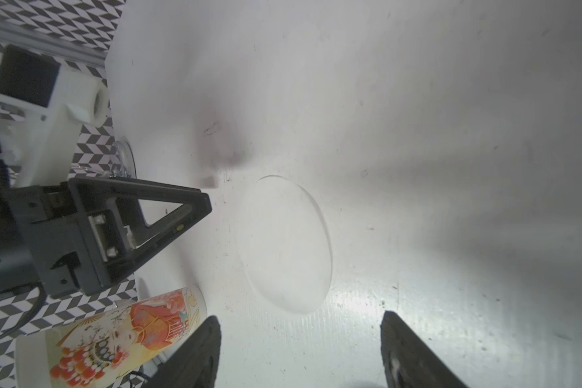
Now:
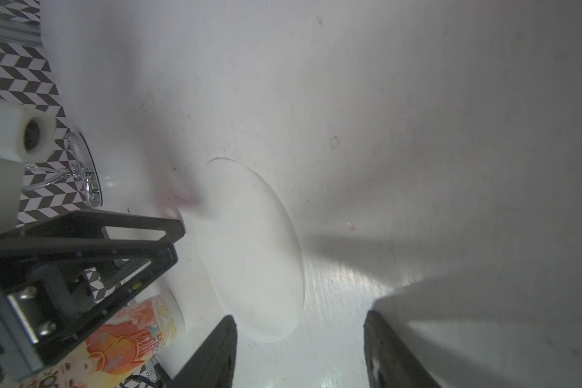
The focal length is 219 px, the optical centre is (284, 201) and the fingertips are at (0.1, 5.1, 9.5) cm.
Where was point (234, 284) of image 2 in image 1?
[268, 273]
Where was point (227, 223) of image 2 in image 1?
[270, 224]
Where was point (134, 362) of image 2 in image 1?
[165, 342]
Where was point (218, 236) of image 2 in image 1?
[260, 234]
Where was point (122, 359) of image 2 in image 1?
[156, 336]
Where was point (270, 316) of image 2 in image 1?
[299, 298]
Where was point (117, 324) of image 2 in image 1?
[154, 306]
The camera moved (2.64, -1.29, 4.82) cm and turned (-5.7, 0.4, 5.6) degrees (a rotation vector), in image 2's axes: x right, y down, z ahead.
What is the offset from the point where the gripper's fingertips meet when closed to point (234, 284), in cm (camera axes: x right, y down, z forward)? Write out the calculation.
In image 1: (268, 273)
Lens distortion: small
Corrected for the turn = (268, 273) rotated by (5.7, -0.4, -5.6) degrees = (273, 251)
Parallax in x = 273 - 234 = 39 px
Pixels from centre = 273 - 284 = -11 px
Depth = (focal length × move right - pixels from centre × move ahead) / parallax = (219 × 2.64 - (-11) × 4.82) / 39 = (578.16 - (-53.02)) / 39 = 631.18 / 39 = 16.2 cm
Right of the camera ≈ -3.7 cm
Down from the camera ≈ 5.7 cm
From the fingertips = (right, down, depth) - fingertips = (-3.7, 5.7, 16.2) - (0.1, 5.1, 9.5) = (-3.8, 0.6, 6.7) cm
Would the fingertips close on that exact spot? no
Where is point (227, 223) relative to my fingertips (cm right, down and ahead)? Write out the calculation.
In image 1: (270, 224)
Lens distortion: small
Corrected for the turn = (270, 224) rotated by (5.7, -0.4, -5.6) degrees = (270, 203)
Parallax in x = 270 - 227 = 43 px
Pixels from centre = 270 - 284 = -14 px
Depth = (focal length × move right - pixels from centre × move ahead) / parallax = (219 × 2.64 - (-14) × 4.82) / 43 = (578.16 - (-67.48)) / 43 = 645.64 / 43 = 15.0 cm
Right of the camera = (x - centre x) × depth / focal length = (227 - 284) × 15.0 / 219 = -3.9 cm
Down from the camera = (y - centre y) × depth / focal length = (223 - 201) × 15.0 / 219 = 1.5 cm
From the fingertips = (right, down, depth) - fingertips = (-3.9, 1.5, 15.0) - (0.1, 5.1, 9.5) = (-4.0, -3.6, 5.5) cm
Would the fingertips close on that exact spot? no
